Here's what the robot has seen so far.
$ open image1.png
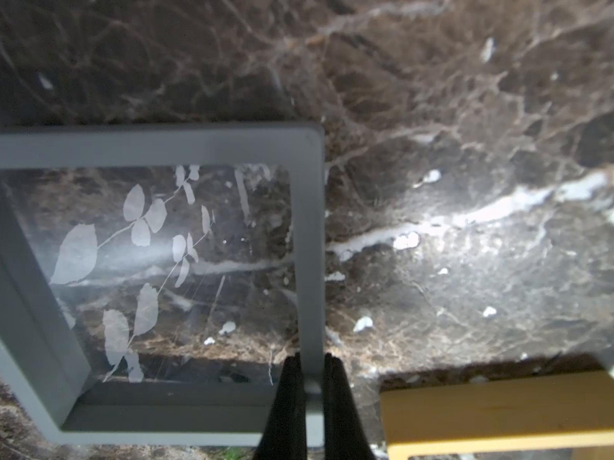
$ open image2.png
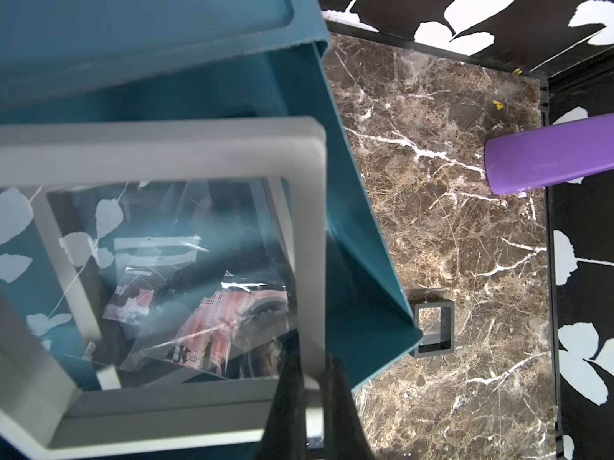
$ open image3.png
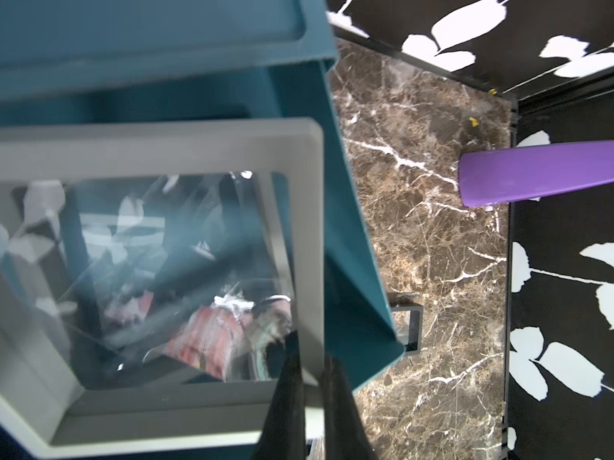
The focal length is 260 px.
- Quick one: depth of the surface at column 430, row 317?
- 42.2cm
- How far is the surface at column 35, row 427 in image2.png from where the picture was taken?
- 9.2cm
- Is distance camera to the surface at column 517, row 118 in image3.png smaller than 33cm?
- no
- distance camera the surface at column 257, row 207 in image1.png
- 8.4cm
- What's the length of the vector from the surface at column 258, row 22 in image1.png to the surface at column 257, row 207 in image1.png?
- 4.6cm
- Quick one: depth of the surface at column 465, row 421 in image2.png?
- 39.4cm
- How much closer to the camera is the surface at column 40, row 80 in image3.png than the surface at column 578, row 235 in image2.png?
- 40.5cm
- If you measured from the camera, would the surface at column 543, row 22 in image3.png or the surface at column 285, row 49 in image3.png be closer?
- the surface at column 285, row 49 in image3.png
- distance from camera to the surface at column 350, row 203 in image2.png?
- 13.2cm
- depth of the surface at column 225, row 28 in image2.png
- 9.0cm
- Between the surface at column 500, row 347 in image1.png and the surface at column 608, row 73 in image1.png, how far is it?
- 8.6cm
